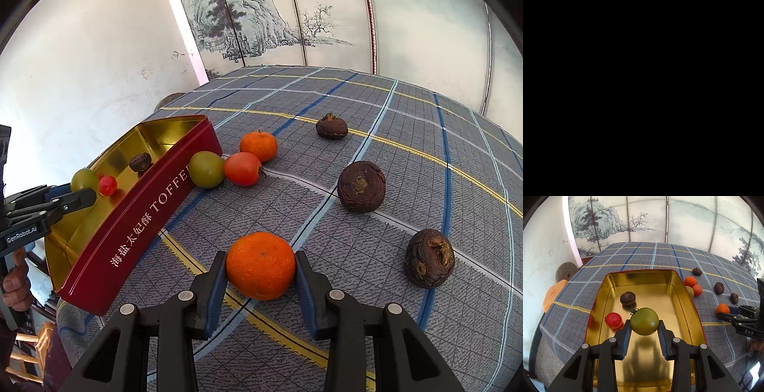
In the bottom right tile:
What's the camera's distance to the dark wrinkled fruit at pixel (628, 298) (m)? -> 0.193
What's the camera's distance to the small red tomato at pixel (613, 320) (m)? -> 0.156
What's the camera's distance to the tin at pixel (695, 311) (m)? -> 0.138
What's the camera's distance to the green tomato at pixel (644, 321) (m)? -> 0.100
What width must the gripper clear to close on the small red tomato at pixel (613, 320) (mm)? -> 31
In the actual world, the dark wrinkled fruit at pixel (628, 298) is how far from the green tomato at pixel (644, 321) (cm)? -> 10.2
